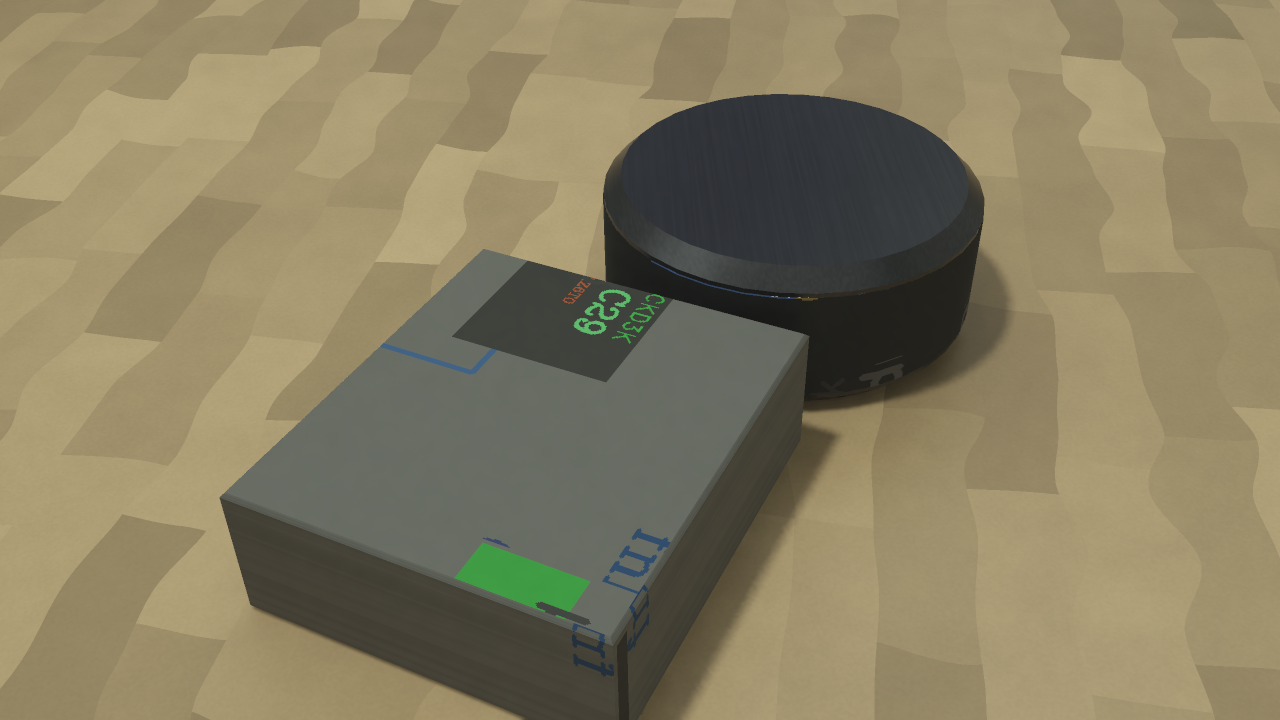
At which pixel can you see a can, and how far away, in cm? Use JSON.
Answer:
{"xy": [803, 229], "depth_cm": 26.8}

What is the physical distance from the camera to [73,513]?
0.254 m

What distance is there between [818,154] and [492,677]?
0.144 meters

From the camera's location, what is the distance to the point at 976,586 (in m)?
0.236

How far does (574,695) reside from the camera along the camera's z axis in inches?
7.98

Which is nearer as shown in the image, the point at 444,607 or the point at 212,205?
the point at 444,607

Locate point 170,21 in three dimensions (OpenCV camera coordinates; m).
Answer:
(-0.163, -0.117, 0.446)

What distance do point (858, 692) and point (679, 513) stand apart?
0.144 feet

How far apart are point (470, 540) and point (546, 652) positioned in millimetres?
22

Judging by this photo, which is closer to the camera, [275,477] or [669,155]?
[275,477]

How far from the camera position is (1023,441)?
0.267m

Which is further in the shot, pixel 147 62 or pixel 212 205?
pixel 147 62

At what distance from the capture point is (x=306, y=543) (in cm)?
21.3

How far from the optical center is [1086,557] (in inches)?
9.50

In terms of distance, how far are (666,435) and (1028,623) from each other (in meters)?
0.073

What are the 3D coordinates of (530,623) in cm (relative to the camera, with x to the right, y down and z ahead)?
(-1.7, 4.0, 19.7)

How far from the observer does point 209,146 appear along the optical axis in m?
0.373

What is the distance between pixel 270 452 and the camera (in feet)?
0.736
